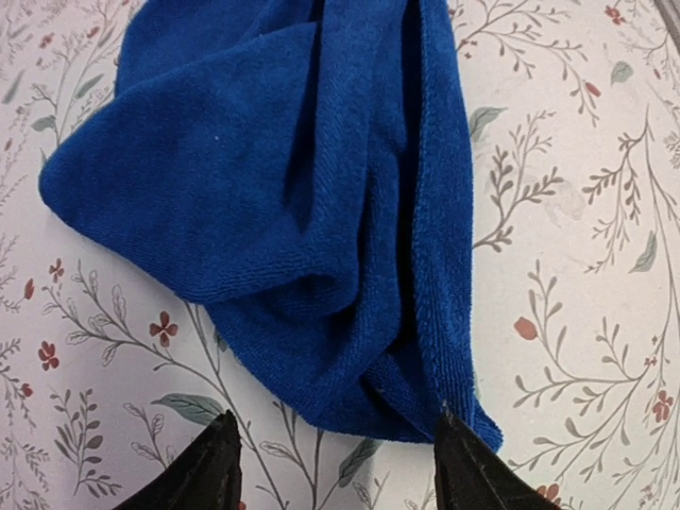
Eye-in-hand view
Please report the distance between the lens and the spot at x=487, y=162. Use centimetres. Round it. Leave out the unit. Answer: 14
Please report the distance between the lens and the spot at x=369, y=489. Use centimetres. Round it. Leave out the unit. Answer: 12
Please report the distance between the lens and the spot at x=527, y=194. Use centimetres. Round it. Leave out the unit. Answer: 14
